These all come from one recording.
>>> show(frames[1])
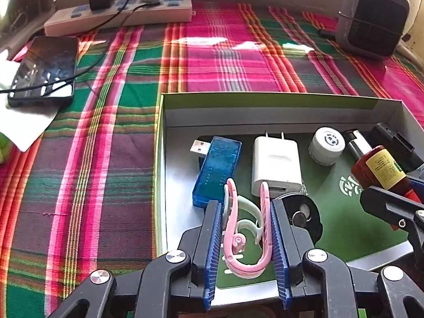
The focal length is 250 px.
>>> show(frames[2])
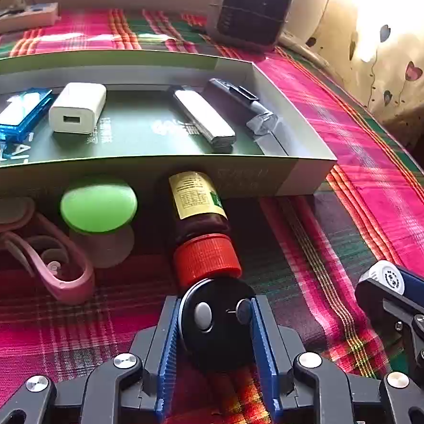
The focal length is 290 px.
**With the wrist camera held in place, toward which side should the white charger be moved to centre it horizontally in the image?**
right

